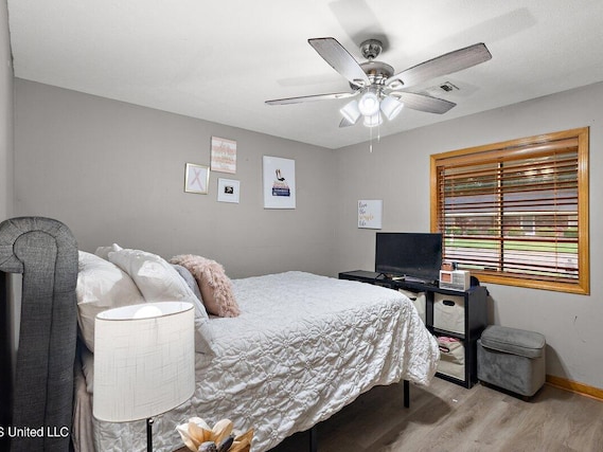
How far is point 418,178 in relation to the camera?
3761mm

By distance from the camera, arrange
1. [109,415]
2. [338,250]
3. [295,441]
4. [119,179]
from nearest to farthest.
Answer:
[109,415]
[295,441]
[119,179]
[338,250]

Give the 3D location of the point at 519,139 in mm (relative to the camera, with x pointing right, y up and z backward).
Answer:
(2006, 796, -2982)

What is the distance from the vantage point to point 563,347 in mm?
2739

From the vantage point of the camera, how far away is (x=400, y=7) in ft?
5.61

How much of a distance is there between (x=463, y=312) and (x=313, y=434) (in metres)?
1.74

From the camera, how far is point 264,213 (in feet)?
13.2

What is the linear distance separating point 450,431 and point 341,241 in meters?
2.75

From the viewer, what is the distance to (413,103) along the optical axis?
2.26 meters

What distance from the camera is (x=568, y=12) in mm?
1696

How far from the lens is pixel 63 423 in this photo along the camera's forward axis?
3.71ft

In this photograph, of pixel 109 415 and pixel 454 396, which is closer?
pixel 109 415

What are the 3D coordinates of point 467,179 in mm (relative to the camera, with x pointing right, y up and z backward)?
(1757, 490, -3446)

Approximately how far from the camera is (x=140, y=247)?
3162mm

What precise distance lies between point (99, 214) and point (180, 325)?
2.40m

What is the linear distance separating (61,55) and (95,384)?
7.50 feet

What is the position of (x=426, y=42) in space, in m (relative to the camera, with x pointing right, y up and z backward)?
(0.77, 1.12, -2.02)

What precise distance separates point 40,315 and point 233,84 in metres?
2.13

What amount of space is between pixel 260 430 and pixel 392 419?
46.6 inches

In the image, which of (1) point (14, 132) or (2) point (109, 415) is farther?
(1) point (14, 132)

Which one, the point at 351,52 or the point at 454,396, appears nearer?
the point at 351,52

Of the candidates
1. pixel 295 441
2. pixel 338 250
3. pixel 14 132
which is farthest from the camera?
pixel 338 250

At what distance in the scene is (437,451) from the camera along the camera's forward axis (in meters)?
2.00
